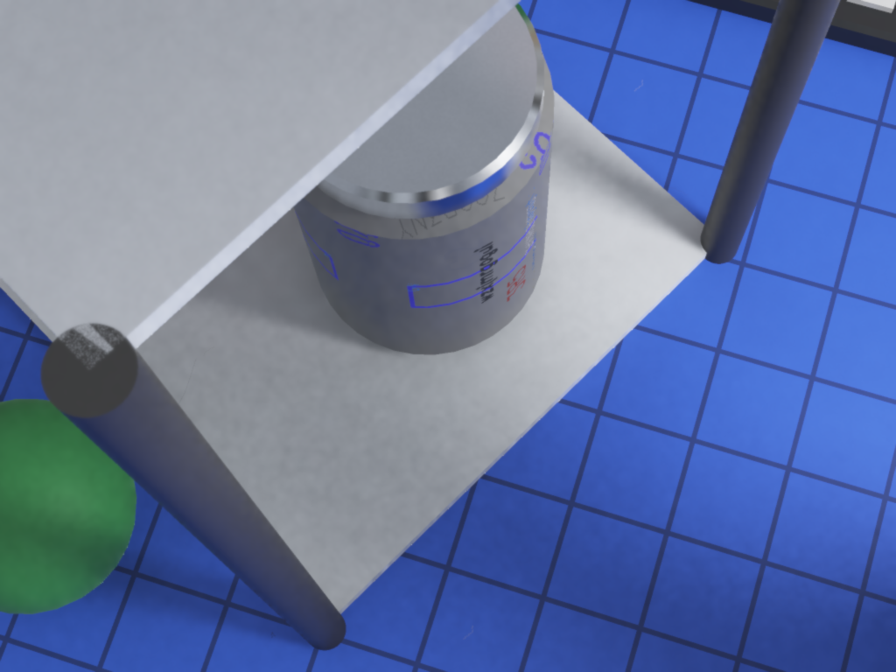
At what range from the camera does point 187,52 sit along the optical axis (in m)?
0.235

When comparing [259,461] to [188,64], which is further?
[259,461]

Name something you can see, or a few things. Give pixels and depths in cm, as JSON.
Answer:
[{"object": "jar", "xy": [443, 203], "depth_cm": 41.1}]

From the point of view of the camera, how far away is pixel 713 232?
1.718 feet

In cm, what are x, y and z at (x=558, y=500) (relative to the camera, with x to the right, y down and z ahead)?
(3.6, 5.4, 52.5)

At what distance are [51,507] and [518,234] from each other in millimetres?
158

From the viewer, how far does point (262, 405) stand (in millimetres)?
531

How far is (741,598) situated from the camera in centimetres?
51.3

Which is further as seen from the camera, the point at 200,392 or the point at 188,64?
the point at 200,392

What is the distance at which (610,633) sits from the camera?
0.511 m

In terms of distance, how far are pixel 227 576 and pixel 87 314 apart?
1.014 ft

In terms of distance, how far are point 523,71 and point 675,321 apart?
0.153 meters

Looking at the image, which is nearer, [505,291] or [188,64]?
[188,64]

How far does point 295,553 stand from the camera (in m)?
0.516

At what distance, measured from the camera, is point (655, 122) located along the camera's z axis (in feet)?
1.848

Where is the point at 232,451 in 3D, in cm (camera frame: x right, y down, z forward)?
(-7.1, 3.8, 52.7)

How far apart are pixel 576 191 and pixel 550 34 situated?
6.4cm

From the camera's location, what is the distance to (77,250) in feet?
0.743
